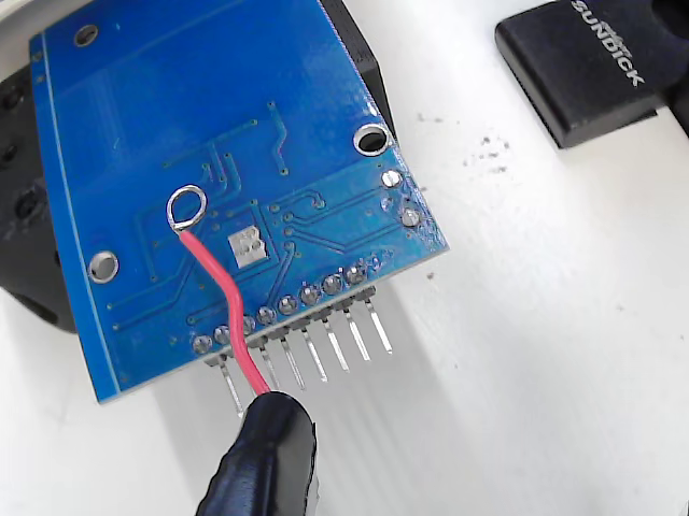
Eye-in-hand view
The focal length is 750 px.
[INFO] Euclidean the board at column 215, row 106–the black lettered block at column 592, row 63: 4.9 in
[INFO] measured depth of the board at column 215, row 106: 7.0 in
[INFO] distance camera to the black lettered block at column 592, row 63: 8.9 in
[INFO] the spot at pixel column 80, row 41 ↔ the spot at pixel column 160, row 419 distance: 4.8 in
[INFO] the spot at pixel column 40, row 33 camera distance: 8.1 in
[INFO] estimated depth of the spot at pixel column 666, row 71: 8.7 in
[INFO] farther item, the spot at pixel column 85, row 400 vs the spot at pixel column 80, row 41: the spot at pixel column 85, row 400
